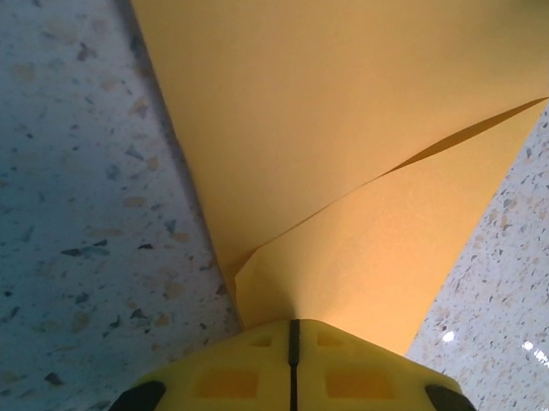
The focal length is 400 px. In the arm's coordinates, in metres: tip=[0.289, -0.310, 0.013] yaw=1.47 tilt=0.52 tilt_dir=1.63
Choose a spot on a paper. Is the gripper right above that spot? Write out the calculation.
Paper: pixel (312, 70)
Where the gripper would land: (289, 335)
Error right in the picture ≈ 0.004 m
Error up in the picture ≈ 0.061 m
Picture right, in the arm's axes = (cos(yaw), sin(yaw)) = (cos(1.47), sin(1.47)) = (0.101, 0.995)
Picture up, in the arm's axes = (-sin(yaw), cos(yaw)) = (-0.995, 0.101)
Move = error right × picture right + error up × picture up = 0.004 × (0.101, 0.995) + 0.061 × (-0.995, 0.101) = (-0.060, 0.010) m
New position = tip + move = (0.289, -0.310) + (-0.060, 0.010) = (0.229, -0.300) m
Distance to move = √((-0.060)² + 0.010²) = 0.061 m
Lined up (within 0.02 m)? 0.061 ≥ 0.02, so no
